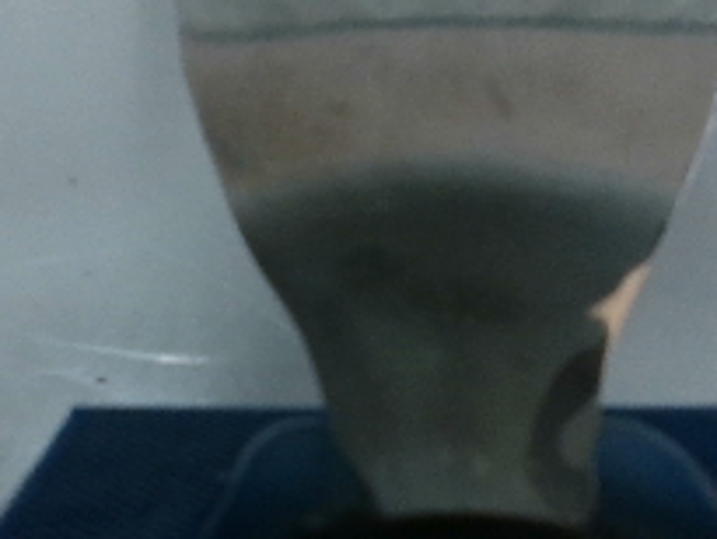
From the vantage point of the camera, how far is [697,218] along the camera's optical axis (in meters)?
0.130

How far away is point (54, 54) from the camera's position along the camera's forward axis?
142mm

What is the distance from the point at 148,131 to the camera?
13.8cm

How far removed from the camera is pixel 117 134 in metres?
0.139

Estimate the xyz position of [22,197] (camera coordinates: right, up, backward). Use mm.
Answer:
(-43, 9, -138)

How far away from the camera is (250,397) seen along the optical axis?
0.427 feet

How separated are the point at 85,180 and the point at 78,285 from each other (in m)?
0.014

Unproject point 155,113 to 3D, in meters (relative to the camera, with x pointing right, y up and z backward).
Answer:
(-0.026, 0.020, -0.139)

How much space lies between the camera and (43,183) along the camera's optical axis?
0.453ft

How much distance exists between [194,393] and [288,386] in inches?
0.46

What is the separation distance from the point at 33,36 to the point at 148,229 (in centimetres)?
3.1

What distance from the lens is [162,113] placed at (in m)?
0.139

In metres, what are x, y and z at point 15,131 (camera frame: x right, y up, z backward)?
(-0.045, 0.018, -0.140)

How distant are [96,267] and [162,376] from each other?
0.016m

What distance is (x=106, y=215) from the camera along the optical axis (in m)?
0.136

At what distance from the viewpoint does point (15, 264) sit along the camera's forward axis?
0.136 metres
